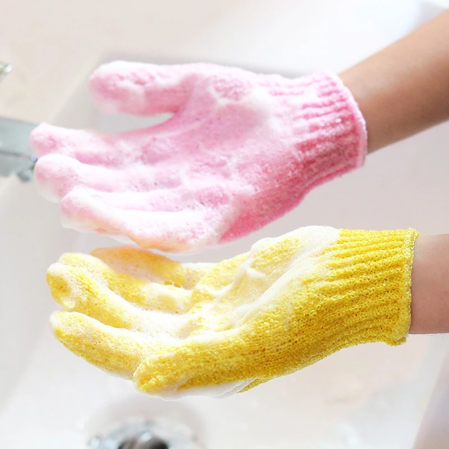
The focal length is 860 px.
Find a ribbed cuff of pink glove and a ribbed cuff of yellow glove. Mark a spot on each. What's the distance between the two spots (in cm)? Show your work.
Ribbed cuff of pink glove: pixel (330, 127), depth: about 52.0 cm
Ribbed cuff of yellow glove: pixel (370, 285), depth: about 41.8 cm
Offset in the image plane: about 8.9 cm
Depth offset = 52.0 - 41.8 = 10.2 cm
Total distance = sqrt(offset in the image plane^2 + depth offset^2) = sqrt(8.9^2 + 10.2^2) = 13.5 cm
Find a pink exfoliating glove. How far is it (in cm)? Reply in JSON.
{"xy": [199, 153], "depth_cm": 52.1}
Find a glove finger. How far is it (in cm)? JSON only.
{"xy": [106, 303], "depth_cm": 43.7}
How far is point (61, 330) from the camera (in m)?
0.418
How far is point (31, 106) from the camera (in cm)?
60.0
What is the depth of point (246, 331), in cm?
41.1
